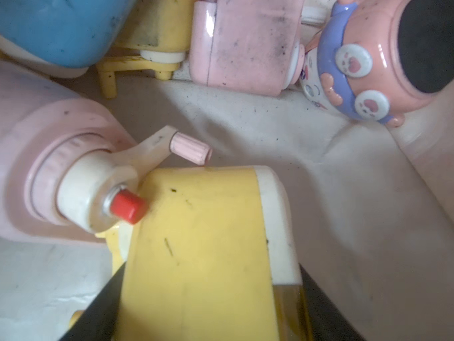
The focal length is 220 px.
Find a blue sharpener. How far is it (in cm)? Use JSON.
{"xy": [38, 3], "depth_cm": 9.5}
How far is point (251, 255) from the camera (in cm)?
7.4
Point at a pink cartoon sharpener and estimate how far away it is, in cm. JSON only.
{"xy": [377, 55], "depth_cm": 11.0}
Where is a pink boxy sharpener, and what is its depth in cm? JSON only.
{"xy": [245, 20], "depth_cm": 13.6}
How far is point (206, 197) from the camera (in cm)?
8.6
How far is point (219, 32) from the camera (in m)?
0.138
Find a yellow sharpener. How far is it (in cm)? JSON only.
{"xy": [197, 221], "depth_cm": 8.1}
